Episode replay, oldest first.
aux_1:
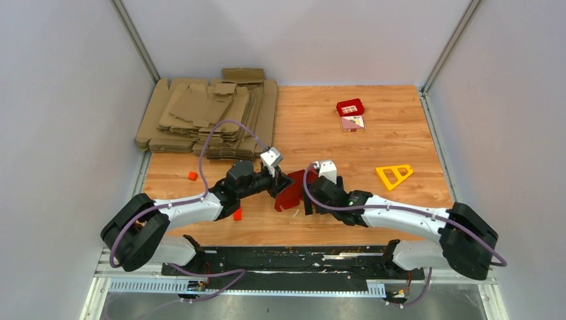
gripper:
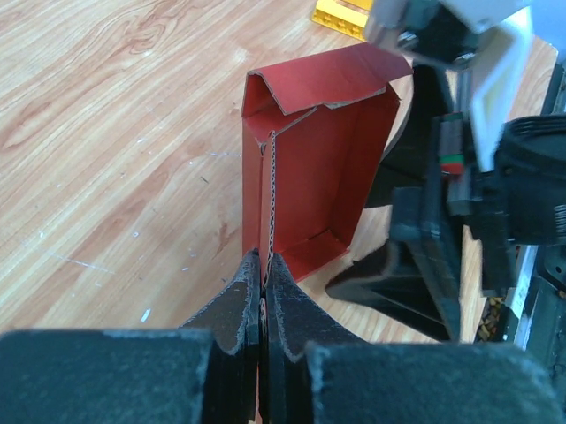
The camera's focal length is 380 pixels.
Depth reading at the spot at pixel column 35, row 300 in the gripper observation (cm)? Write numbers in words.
twenty-two centimetres
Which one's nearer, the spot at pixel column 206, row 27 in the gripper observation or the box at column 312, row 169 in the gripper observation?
the box at column 312, row 169 in the gripper observation
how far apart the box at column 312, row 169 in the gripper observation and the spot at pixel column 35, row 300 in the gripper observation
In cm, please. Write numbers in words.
eighteen centimetres
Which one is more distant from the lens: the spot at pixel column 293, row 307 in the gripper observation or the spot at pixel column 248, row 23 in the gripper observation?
the spot at pixel column 248, row 23 in the gripper observation
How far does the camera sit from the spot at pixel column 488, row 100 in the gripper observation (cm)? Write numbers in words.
fifteen centimetres
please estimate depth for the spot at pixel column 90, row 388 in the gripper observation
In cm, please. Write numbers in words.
three centimetres
